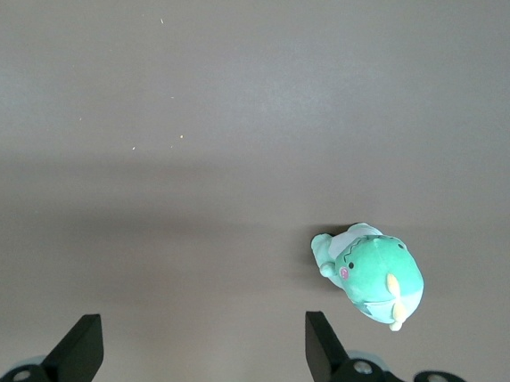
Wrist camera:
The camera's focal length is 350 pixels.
Measured along its longest side, the plush toy is about 149 millimetres.
The plush toy lies at roughly 431 millimetres from the camera.
The estimated width of the plush toy is 97 millimetres.
